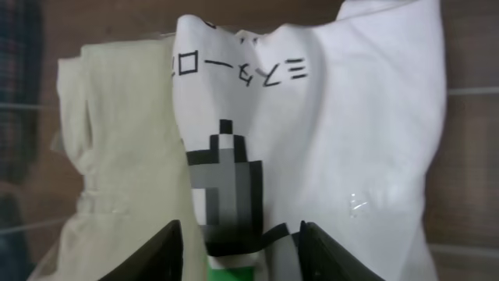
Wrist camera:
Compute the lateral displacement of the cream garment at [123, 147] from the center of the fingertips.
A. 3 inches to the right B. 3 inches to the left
B. 3 inches to the left

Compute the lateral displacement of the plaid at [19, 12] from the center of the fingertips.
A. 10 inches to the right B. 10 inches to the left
B. 10 inches to the left

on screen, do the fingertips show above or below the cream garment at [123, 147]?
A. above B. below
B. below

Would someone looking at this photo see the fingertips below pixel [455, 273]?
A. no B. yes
A. no

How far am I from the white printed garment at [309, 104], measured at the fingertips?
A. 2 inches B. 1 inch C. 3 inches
C. 3 inches

